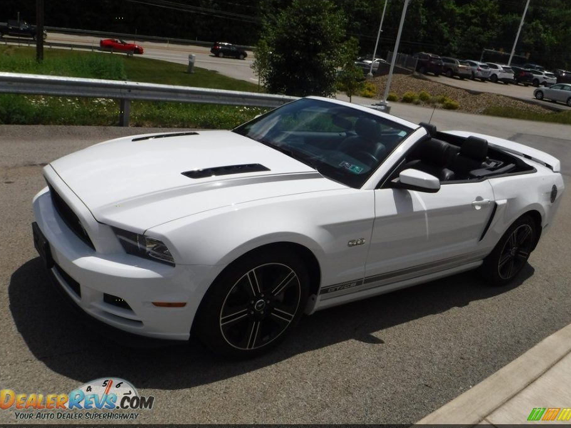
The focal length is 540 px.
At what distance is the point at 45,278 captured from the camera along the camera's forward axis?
13.2 feet

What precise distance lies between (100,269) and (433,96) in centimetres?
3510

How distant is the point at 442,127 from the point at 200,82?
14850 mm

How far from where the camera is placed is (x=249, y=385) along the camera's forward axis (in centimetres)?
320

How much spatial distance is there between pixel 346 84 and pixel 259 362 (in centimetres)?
1707

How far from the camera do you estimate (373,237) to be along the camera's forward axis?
145 inches

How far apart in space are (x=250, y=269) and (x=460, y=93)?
36.2 meters

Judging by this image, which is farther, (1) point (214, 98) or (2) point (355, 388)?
(1) point (214, 98)

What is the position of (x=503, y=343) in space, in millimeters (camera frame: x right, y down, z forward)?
(1694, 1002, 4177)

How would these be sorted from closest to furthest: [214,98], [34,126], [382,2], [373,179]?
[373,179], [34,126], [214,98], [382,2]

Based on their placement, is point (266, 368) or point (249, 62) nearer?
point (266, 368)

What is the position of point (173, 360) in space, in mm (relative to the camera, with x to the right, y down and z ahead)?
(-686, 899, 3334)

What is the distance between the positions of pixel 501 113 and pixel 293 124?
89.6 ft

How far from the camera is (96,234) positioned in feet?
9.86

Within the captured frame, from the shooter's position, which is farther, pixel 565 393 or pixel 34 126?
pixel 34 126

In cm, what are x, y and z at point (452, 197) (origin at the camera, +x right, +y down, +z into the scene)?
(129, -13, 418)

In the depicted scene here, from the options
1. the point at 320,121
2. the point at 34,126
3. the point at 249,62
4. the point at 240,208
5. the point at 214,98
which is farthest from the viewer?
the point at 249,62

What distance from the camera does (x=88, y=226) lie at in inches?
120

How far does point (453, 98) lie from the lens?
35.1 metres

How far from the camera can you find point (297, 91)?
16.9m

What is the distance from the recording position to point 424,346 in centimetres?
395

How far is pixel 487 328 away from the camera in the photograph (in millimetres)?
4384

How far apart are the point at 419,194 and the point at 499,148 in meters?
2.22
